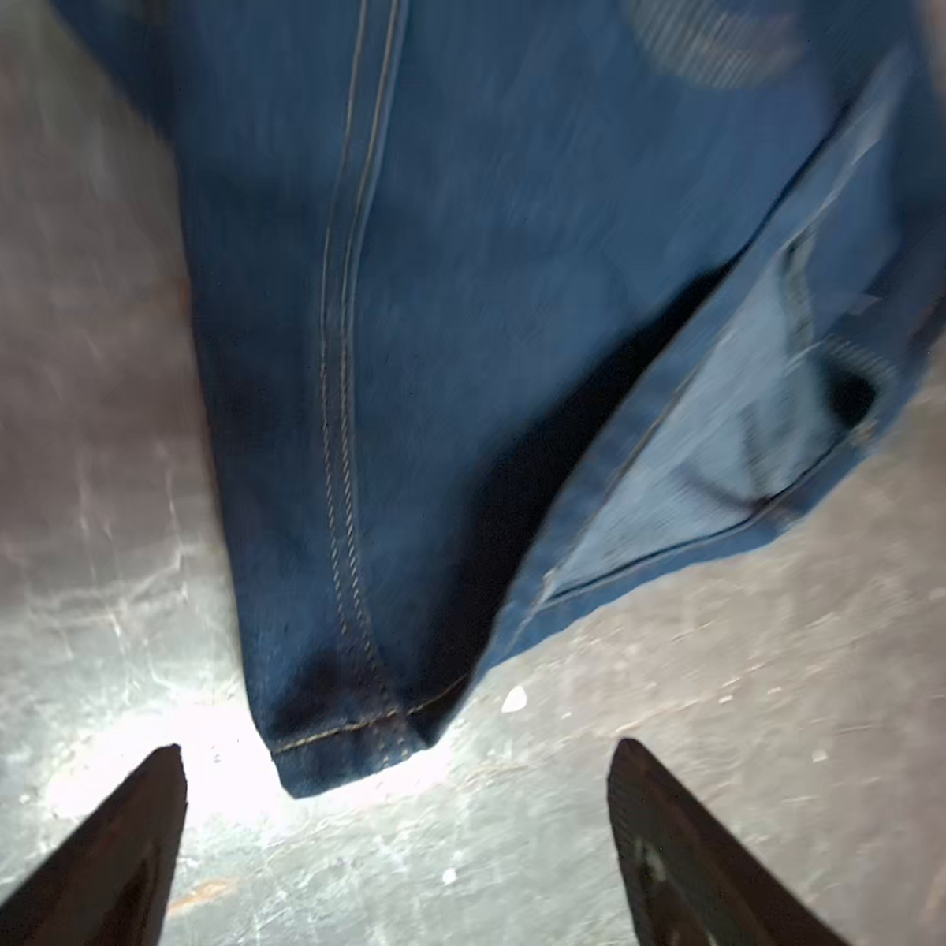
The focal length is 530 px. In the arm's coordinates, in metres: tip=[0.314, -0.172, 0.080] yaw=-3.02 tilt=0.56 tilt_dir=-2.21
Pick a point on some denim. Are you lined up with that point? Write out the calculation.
Denim: at (583, 251)
Going straight down, the gripper lands at: (298, 636)
Offset right in the picture ≈ 0.088 m
Offset up in the picture ≈ 0.111 m
Picture right, in the arm's axes = (cos(yaw), sin(yaw)) = (cos(-3.02), sin(-3.02)) = (-0.993, -0.121)
Picture up, in the arm's axes = (-sin(yaw), cos(yaw)) = (0.121, -0.993)
Move = offset right × picture right + offset up × picture up = 0.088 × (-0.993, -0.121) + 0.111 × (0.121, -0.993) = (-0.074, -0.121) m
New position = tip + move = (0.314, -0.172) + (-0.074, -0.121) = (0.240, -0.293) m
Distance to move = √((-0.074)² + (-0.121)²) = 0.142 m
Lined up (within 0.02 m)? 0.142 ≥ 0.02, so no
